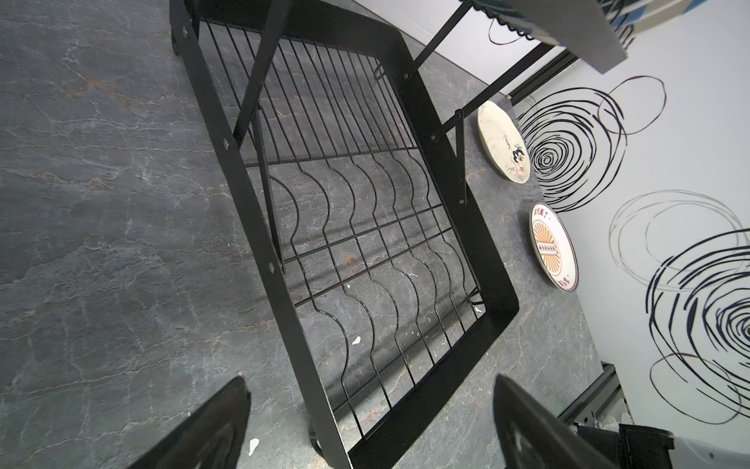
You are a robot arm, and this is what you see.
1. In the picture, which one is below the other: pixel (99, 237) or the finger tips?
the finger tips
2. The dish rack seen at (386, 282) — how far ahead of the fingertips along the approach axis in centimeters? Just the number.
20.0
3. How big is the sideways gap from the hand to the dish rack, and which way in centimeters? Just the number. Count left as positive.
-2.0
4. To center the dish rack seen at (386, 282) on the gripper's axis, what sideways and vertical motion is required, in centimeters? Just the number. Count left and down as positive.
[-2.0, 10.0]
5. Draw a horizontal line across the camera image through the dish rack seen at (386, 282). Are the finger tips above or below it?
below
